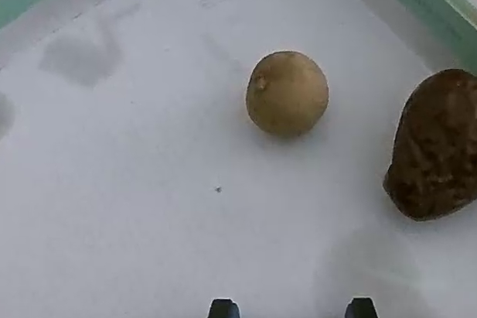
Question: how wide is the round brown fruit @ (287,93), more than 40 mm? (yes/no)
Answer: no

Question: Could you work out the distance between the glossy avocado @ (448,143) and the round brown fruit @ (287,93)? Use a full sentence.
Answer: As the crow flies, the glossy avocado @ (448,143) to the round brown fruit @ (287,93) is 4.9 cm.

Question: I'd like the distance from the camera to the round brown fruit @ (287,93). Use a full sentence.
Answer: The depth of the round brown fruit @ (287,93) is 13.7 cm.

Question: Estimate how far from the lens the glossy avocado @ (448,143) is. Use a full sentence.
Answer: The z-distance from the camera to the glossy avocado @ (448,143) is 12.0 cm.

